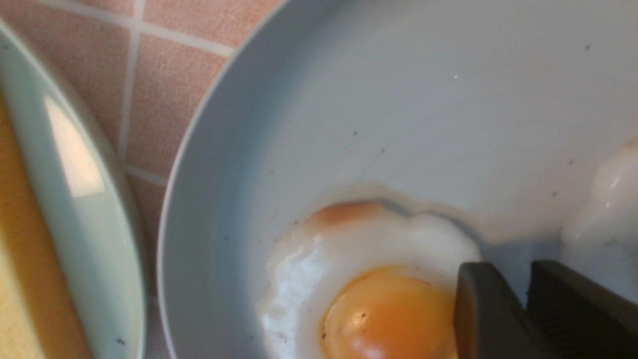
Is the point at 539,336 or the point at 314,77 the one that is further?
the point at 314,77

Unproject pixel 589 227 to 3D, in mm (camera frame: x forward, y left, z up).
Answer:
(120, -69, -10)

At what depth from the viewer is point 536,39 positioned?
0.12m

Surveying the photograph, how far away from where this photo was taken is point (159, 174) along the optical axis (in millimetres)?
135

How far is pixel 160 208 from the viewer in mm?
137

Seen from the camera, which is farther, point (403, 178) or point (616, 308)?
point (403, 178)

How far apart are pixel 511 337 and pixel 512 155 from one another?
5.3 cm

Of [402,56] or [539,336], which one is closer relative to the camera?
[539,336]

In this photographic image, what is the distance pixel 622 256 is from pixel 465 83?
6.3 cm

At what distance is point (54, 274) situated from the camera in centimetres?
13.6

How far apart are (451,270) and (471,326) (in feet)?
0.11

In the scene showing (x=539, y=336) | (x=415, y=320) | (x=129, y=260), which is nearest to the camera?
(x=539, y=336)

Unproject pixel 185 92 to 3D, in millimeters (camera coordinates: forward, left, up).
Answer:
(129, 41, 27)

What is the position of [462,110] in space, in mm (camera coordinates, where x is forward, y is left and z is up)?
(118, -35, 20)

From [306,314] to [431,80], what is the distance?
7.2cm

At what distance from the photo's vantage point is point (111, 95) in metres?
0.13

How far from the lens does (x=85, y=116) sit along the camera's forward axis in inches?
5.08

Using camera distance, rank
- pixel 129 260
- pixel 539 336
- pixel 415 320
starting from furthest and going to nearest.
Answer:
1. pixel 129 260
2. pixel 415 320
3. pixel 539 336

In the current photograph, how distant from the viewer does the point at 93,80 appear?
5.11 inches

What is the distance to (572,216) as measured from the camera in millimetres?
121

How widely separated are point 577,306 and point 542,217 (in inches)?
1.47

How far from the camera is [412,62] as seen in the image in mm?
117

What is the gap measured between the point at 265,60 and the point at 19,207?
0.08 meters
